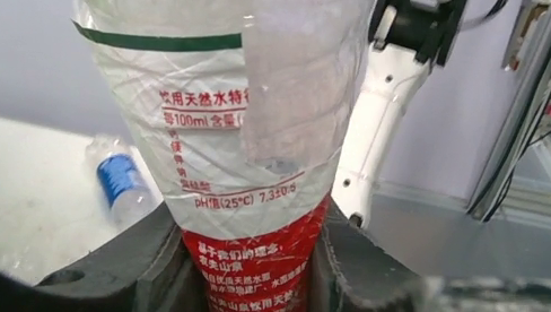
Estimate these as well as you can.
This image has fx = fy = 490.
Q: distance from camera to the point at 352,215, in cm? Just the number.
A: 49.8
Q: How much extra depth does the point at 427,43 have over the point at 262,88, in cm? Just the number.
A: 40.6
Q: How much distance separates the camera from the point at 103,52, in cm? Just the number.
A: 7.3
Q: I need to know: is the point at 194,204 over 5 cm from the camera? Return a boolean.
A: true
